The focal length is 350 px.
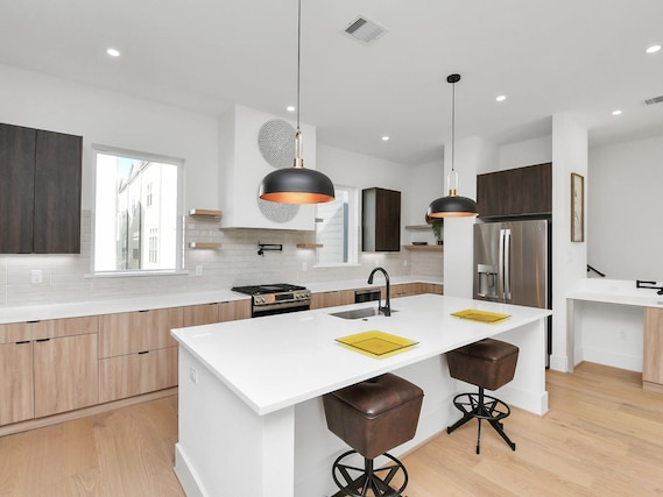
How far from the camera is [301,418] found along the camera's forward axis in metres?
1.81

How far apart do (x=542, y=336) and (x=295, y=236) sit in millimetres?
3090

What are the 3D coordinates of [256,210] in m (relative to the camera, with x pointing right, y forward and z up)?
(-0.83, 3.92, 0.43)

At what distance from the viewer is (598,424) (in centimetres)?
278

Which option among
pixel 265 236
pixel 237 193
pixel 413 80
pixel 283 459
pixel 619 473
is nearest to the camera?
pixel 283 459

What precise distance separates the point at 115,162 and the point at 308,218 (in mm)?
2121

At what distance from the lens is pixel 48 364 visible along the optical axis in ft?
8.87

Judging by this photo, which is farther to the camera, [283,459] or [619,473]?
[619,473]

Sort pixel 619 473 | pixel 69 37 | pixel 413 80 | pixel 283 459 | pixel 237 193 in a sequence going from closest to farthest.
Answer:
pixel 283 459, pixel 619 473, pixel 69 37, pixel 413 80, pixel 237 193

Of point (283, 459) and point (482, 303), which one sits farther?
point (482, 303)

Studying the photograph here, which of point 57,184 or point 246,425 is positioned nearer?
point 246,425

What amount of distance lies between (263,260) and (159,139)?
1.79 meters

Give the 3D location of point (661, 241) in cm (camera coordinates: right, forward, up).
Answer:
(406, 426, 9)

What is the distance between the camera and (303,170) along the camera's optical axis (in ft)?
6.06

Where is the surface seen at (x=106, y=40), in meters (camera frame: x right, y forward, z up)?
(-1.64, 2.57, 1.52)

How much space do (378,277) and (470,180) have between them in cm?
203

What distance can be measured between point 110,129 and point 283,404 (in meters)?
3.44

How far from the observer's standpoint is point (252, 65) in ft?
9.59

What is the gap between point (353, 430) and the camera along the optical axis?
62.6 inches

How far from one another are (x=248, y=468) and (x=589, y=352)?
4664 mm

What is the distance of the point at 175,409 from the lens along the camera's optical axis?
3.06m

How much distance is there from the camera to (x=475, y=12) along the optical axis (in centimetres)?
223

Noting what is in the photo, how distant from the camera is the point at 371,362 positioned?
5.21ft
